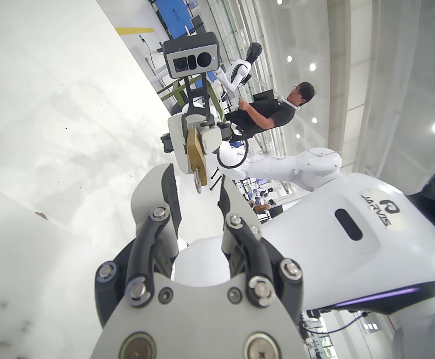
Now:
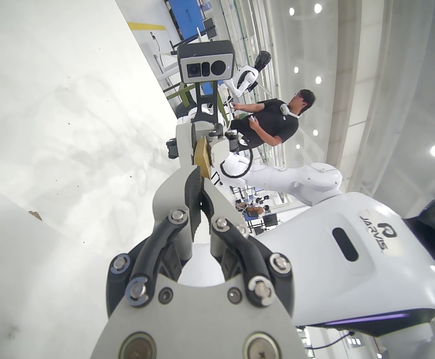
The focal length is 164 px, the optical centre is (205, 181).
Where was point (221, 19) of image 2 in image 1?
[209, 16]
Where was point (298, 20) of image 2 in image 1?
[287, 8]
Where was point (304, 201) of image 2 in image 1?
[306, 187]
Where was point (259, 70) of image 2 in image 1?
[252, 62]
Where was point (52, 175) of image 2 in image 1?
[54, 178]
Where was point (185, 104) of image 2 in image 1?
[180, 104]
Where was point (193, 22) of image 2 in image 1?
[180, 21]
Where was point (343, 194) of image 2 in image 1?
[344, 176]
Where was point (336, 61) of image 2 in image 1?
[329, 45]
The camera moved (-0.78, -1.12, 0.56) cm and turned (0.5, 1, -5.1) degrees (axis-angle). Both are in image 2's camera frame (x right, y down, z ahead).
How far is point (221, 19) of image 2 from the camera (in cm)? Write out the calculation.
Same point in image 1: (209, 16)
Lens distortion: too large to triangulate
Depth by eye ≈ 433.8 cm
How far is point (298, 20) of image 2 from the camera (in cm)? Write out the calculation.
Same point in image 1: (287, 8)
Lens distortion: too large to triangulate
Depth by eye ≈ 353.9 cm
